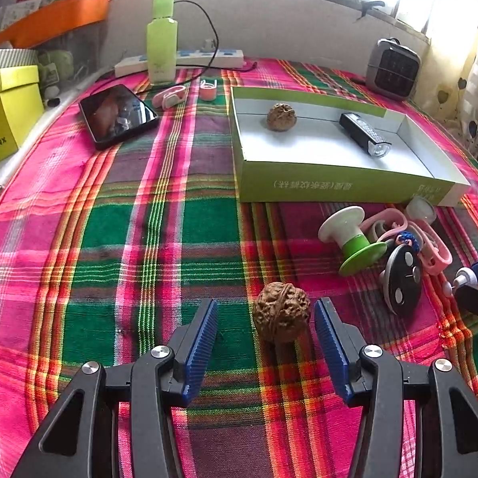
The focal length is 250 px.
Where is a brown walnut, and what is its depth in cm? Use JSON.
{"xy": [282, 316], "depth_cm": 10.6}
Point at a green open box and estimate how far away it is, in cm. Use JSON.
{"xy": [346, 187], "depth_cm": 17.3}
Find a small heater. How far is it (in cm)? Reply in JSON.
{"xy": [394, 69], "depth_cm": 37.2}
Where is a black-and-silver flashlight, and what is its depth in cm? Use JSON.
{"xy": [366, 134], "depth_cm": 22.6}
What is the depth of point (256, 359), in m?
0.114
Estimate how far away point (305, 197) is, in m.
0.176
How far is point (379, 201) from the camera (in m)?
0.192
